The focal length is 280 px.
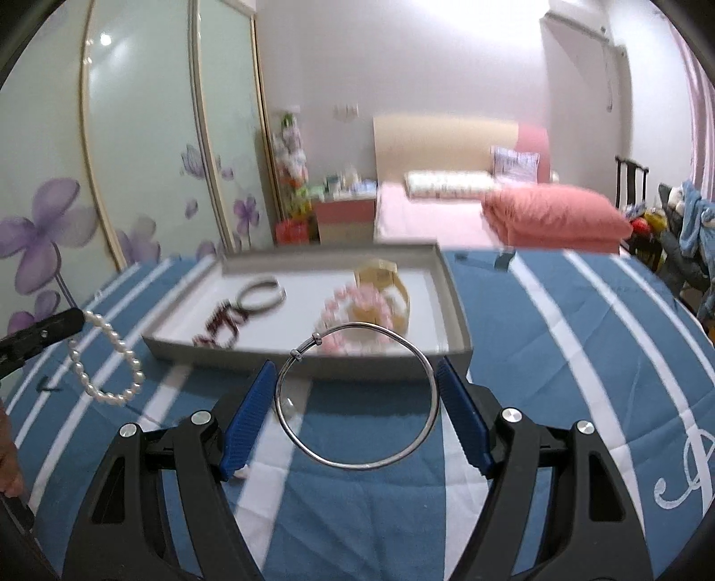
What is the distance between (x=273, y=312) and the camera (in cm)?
30.7

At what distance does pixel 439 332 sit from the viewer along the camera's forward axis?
25.5cm

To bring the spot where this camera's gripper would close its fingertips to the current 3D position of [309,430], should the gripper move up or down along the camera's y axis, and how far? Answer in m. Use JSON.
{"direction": "down", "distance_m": 0.065}

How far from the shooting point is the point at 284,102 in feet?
5.974

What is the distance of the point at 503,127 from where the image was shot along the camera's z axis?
1.675m

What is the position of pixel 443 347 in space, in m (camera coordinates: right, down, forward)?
(0.078, 0.052, 0.237)

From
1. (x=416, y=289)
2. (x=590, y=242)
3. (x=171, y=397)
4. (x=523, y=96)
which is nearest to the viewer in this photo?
(x=171, y=397)

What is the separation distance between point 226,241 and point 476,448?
1.752m

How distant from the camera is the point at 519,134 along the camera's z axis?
5.472 feet

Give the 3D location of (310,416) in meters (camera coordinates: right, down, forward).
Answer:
(-0.035, 0.095, 0.191)

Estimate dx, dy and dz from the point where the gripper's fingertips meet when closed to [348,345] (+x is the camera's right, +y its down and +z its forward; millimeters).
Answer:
(-9, 14, 122)

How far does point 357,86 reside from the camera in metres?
1.722

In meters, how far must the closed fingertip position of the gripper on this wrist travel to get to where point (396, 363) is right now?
0.074

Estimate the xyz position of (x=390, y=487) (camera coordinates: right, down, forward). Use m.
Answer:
(0.021, 0.122, 0.139)

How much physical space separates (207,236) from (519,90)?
2553 mm

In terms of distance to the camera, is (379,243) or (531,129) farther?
(531,129)

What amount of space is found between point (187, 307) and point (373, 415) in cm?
27.8

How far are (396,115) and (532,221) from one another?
4.793 ft

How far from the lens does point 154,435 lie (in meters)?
0.063

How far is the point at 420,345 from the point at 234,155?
1843 mm

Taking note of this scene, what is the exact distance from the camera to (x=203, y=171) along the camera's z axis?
1.301m

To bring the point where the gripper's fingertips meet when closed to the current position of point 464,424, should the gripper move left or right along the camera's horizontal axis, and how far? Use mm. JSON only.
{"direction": "right", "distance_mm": 36}

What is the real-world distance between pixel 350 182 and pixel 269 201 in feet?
2.271

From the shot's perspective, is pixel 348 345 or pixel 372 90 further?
pixel 372 90

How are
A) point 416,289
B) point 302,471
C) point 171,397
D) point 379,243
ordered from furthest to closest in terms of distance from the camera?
point 379,243 > point 416,289 > point 171,397 > point 302,471

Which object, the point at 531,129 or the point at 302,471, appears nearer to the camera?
the point at 302,471

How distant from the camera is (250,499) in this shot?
0.132 metres
